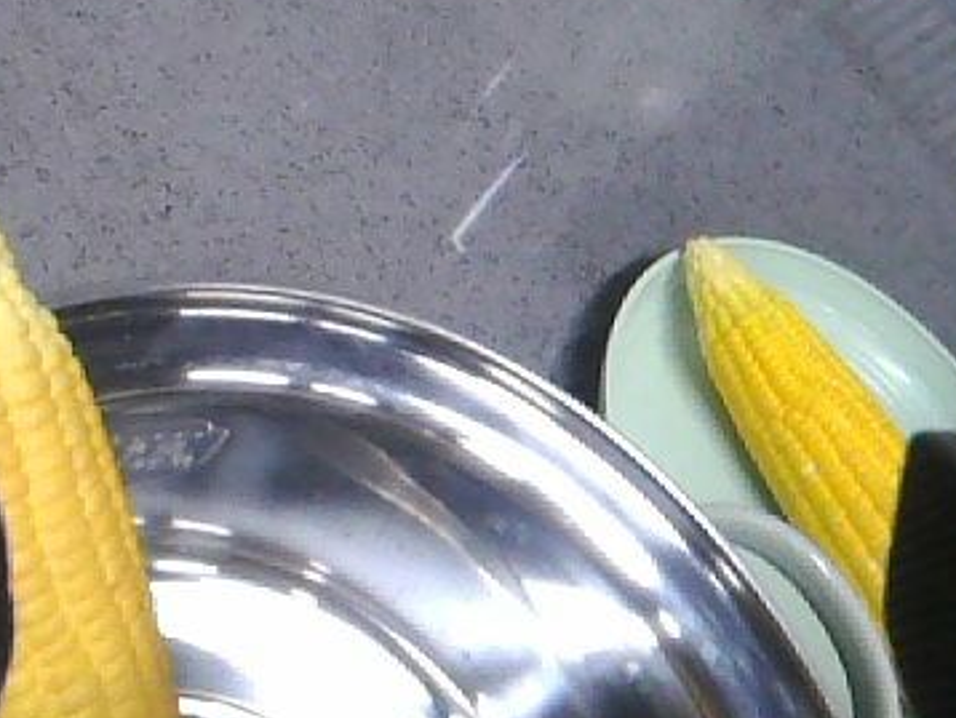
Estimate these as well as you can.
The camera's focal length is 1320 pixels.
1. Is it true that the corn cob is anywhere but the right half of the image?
no
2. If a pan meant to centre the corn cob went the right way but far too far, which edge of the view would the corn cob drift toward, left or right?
left
